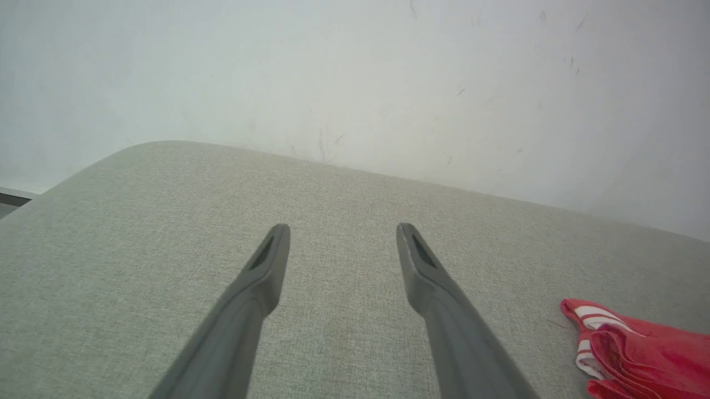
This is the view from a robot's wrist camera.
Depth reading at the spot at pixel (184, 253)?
23.0 cm
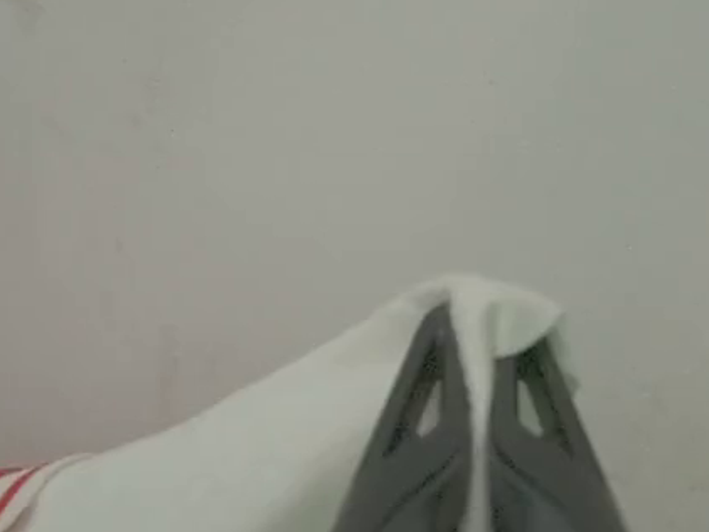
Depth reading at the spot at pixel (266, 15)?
32.0 cm
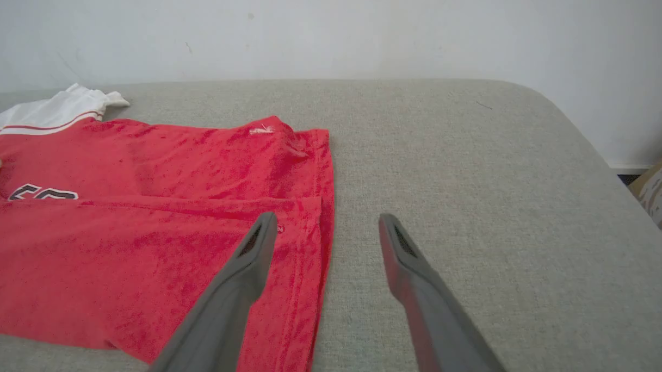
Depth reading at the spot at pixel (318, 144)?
25.5 cm
